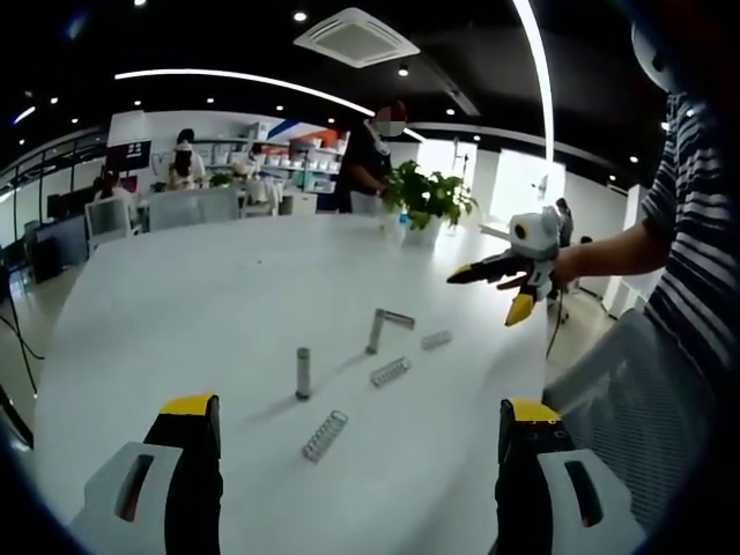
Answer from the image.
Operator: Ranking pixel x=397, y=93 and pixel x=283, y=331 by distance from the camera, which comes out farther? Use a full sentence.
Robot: Of pixel x=397, y=93 and pixel x=283, y=331, the one farther from the camera is pixel x=397, y=93.
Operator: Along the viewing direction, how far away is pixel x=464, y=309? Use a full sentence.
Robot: Pixel x=464, y=309 lies at roughly 44.9 centimeters from the camera.
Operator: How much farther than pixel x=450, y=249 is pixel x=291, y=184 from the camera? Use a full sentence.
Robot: The distance from the camera to pixel x=291, y=184 minus the distance to pixel x=450, y=249 comes out to 298.4 centimeters.
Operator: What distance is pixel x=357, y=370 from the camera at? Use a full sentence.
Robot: The distance from the camera to pixel x=357, y=370 is 26.4 centimeters.
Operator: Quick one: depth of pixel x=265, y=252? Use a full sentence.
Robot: From where the picture was taken, pixel x=265, y=252 is about 59.6 centimeters away.
